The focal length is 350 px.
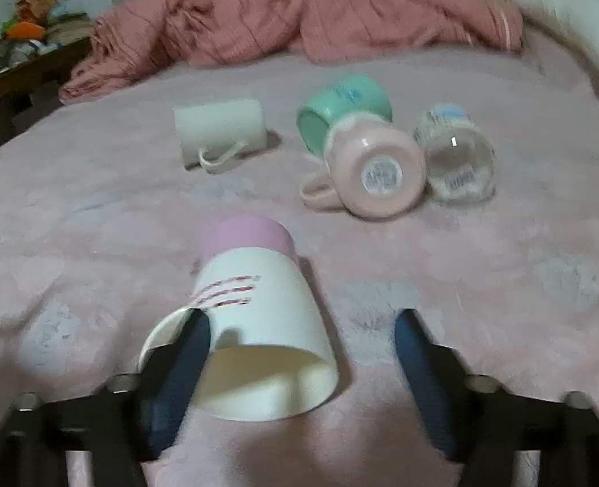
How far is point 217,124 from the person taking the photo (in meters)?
0.403

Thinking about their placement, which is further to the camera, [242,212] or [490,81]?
[490,81]

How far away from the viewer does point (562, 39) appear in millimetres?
641

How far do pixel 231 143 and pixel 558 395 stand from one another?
16.33 inches

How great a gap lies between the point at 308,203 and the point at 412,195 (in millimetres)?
97

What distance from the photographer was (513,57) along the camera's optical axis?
81.1 cm

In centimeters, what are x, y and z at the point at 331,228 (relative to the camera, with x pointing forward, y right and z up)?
(30.5, 2.8, 1.3)

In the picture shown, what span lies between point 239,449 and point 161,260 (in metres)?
0.185

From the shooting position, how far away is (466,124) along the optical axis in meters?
0.288

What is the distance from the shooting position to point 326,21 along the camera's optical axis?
0.887 metres

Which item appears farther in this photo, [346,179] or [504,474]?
[346,179]

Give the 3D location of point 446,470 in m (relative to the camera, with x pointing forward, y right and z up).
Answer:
(0.136, 0.072, -0.115)

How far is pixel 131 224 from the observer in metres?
0.342

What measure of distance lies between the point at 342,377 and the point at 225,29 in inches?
41.02

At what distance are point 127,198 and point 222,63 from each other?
0.707 m

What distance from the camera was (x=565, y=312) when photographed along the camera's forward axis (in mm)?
192

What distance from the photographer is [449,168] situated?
29.5 centimetres

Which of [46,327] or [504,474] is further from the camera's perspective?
[46,327]

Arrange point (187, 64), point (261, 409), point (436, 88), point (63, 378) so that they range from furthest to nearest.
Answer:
1. point (187, 64)
2. point (436, 88)
3. point (63, 378)
4. point (261, 409)

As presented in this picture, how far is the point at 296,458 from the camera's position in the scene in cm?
15.6

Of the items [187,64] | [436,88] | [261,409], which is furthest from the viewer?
[187,64]

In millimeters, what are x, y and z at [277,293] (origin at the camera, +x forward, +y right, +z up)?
(159, -10, -23)

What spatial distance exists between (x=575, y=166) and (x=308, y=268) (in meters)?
0.381
